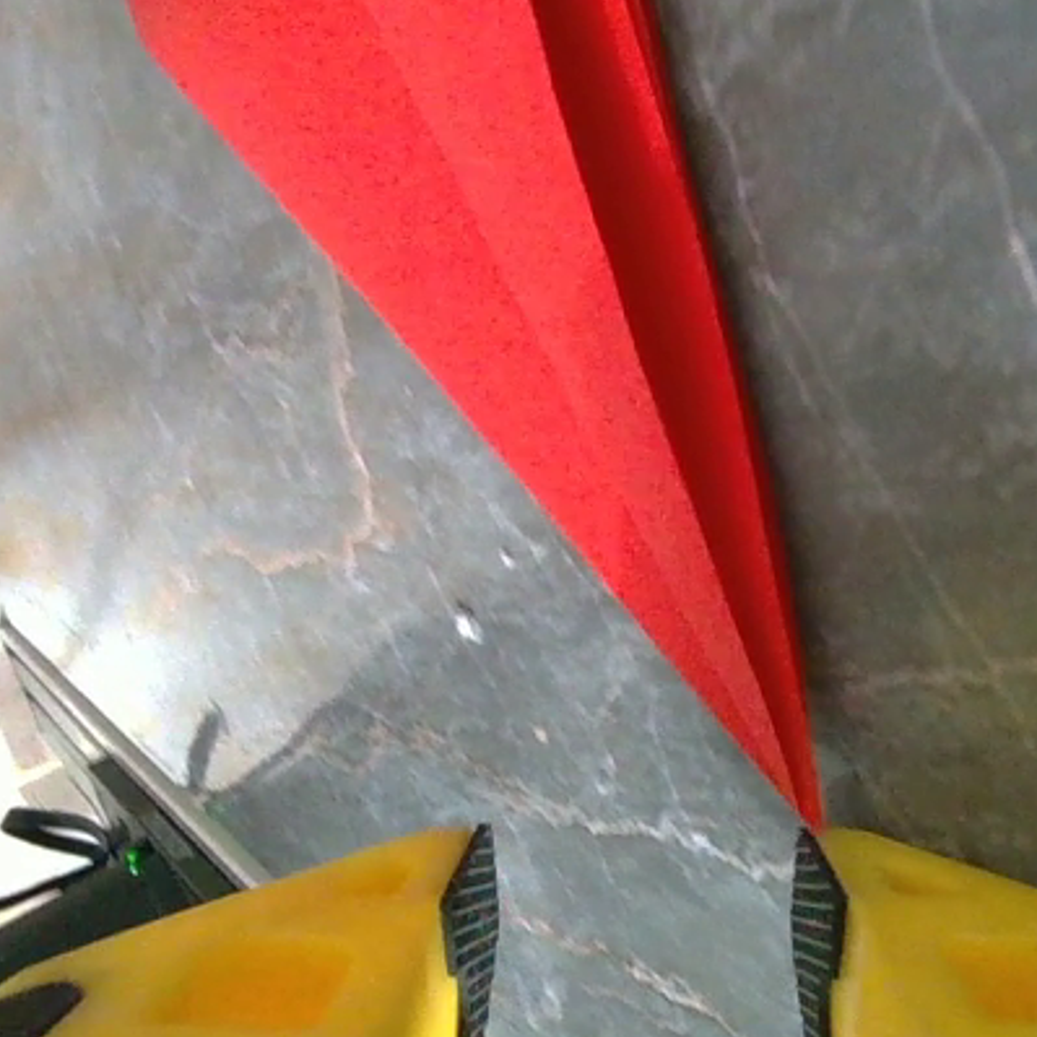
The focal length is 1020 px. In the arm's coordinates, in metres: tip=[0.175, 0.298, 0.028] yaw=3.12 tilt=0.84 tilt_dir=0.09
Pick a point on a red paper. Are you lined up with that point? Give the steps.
Red paper: at (430, 61)
Spot straight below the gripper: (748, 803)
Error right in the image ~ -0.040 m
Error up in the image ~ 0.065 m
Image right, in the arm's axes = (cos(yaw), sin(yaw)) = (cos(3.12), sin(3.12)) = (-1.000, 0.022)
Image up, in the arm's axes = (-sin(yaw), cos(yaw)) = (-0.022, -1.000)
Move = error right * image right + error up * image up = -0.040 * (-1.000, 0.022) + 0.065 * (-0.022, -1.000) = (0.039, -0.066) m
Goal = tip + move = (0.175, 0.298) + (0.039, -0.066) = (0.214, 0.232) m
Distance to move = sqrt(0.039**2 + (-0.066)**2) = 0.077 m
Lined up (within 0.02 m)? 0.077 >= 0.02, so no
